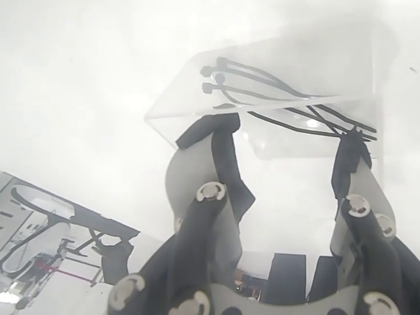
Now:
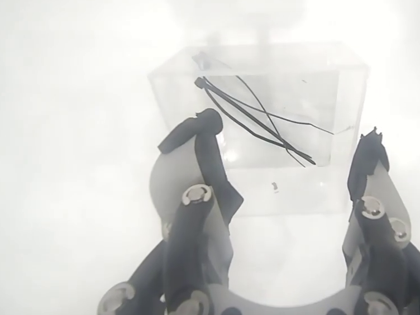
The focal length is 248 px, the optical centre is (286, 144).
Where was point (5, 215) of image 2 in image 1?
[92, 144]
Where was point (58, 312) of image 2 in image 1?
[140, 212]
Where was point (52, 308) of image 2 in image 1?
[135, 209]
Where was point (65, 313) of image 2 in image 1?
[145, 213]
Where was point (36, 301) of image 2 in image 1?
[124, 202]
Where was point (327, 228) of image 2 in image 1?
hidden
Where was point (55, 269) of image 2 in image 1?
[135, 187]
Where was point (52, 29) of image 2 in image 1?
out of view
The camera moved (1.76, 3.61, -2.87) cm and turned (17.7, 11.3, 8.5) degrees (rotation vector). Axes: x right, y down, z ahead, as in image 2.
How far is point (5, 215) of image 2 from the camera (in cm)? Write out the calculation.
In image 1: (92, 144)
Lens distortion: small
With the camera's turn undone = (92, 144) rotated by (-17.7, -11.3, -8.5) degrees = (-15, 275)
Disparity in y = 275 - 215 = 60 px
Pixels from centre = 275 - 144 = 131 px
Depth = (focal length * move down - pixels from centre * move ahead) / disparity = (248 * 3.61 - 131 * (-2.87)) / 60 = (895.28 - (-375.97)) / 60 = 1271.25 / 60 = 21.2 cm
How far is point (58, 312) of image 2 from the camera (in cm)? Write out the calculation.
In image 1: (140, 212)
Lens distortion: small
With the camera's turn undone = (140, 212) rotated by (-17.7, -11.3, -8.5) degrees = (50, 362)
Disparity in y = 362 - 312 = 50 px
Pixels from centre = 362 - 144 = 218 px
Depth = (focal length * move down - pixels from centre * move ahead) / disparity = (248 * 3.61 - 218 * (-2.87)) / 50 = (895.28 - (-625.66)) / 50 = 1520.94 / 50 = 30.4 cm
